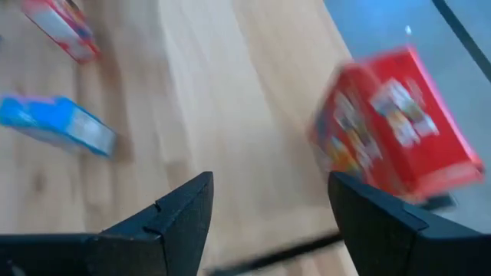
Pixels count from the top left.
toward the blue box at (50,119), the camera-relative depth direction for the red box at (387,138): farther
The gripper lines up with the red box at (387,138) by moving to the right.
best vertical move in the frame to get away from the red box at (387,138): down
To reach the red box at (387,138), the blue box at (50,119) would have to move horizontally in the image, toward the right.
